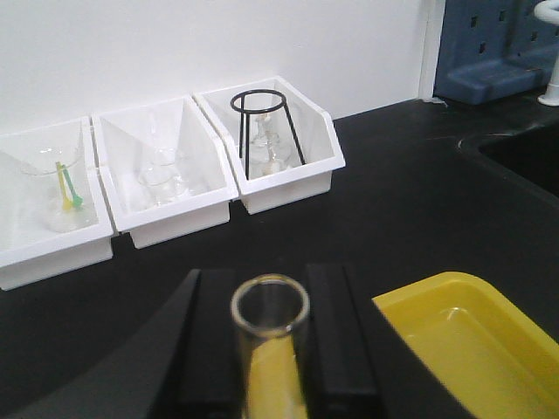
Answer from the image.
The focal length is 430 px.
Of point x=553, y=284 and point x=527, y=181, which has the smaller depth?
point x=553, y=284

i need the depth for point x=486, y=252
approx. 0.518 m

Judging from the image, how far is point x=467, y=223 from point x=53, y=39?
approx. 0.608 m

